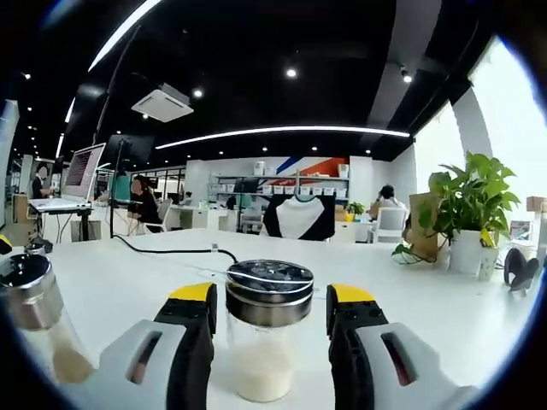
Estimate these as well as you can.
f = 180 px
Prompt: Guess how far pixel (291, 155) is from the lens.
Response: 526.0 cm

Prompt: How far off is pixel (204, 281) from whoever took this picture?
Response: 32.6 cm

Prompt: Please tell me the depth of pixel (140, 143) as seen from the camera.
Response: 144.7 cm

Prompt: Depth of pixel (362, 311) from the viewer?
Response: 6.9 cm

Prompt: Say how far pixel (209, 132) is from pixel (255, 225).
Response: 272.4 cm

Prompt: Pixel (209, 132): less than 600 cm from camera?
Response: yep

